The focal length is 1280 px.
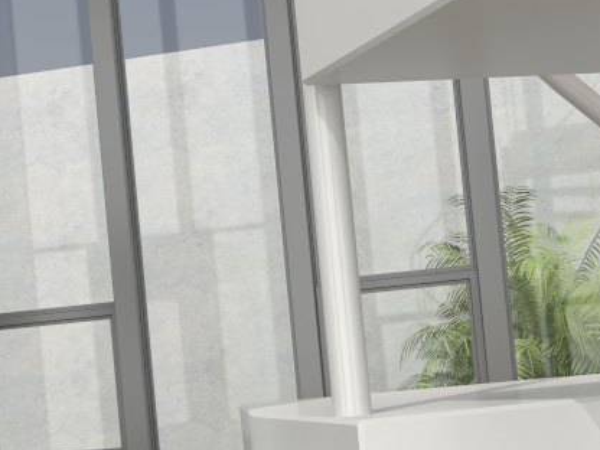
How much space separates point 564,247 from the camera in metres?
6.47

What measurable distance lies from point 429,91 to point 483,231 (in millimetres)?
769

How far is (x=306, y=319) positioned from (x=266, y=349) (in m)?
0.29

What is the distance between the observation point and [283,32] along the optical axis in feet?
21.6

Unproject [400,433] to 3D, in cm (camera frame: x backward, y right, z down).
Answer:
(-51, 4, 8)

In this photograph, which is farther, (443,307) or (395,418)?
(443,307)

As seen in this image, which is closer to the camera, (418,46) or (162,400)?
(418,46)

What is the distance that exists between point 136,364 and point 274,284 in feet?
2.69

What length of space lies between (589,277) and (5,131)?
310 cm

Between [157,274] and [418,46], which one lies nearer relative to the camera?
[418,46]

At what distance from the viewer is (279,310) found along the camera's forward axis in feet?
21.6

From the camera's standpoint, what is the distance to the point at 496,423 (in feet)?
1.71

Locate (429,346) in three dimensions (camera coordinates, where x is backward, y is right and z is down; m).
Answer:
(-6.48, 0.64, 0.61)

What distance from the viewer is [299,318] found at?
6448 millimetres

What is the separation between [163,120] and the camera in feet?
22.1

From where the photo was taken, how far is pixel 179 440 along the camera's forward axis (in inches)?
258

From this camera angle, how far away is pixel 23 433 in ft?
21.8

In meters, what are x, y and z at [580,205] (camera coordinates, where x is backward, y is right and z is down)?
(-6.48, 1.35, -0.08)

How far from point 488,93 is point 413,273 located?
958mm

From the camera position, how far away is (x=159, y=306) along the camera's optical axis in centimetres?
664

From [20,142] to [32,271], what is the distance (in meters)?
0.70
